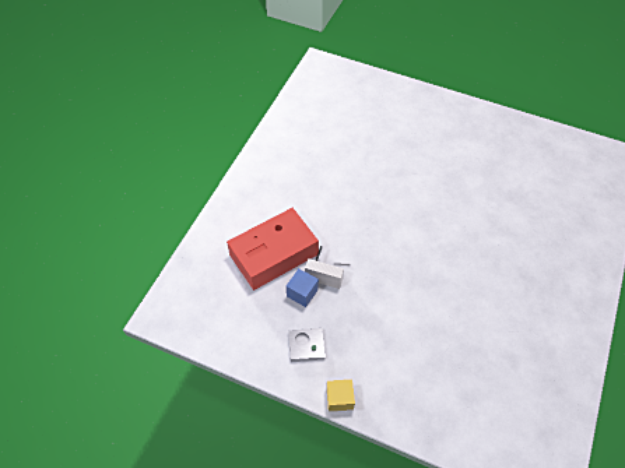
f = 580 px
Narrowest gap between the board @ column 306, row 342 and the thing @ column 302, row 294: 52 millimeters
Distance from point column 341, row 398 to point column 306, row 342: 141 millimeters
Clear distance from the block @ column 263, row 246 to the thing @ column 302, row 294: 28 millimeters
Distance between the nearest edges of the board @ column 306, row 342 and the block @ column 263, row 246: 118 millimeters
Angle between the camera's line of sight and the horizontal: 57°
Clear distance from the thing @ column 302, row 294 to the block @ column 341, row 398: 170 millimeters
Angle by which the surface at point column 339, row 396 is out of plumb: 89°
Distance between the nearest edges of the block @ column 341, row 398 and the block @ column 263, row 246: 250 millimeters
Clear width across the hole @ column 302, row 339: 29 millimeters
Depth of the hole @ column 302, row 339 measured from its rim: 10 millimeters
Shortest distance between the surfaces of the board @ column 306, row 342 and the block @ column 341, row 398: 56 millimeters
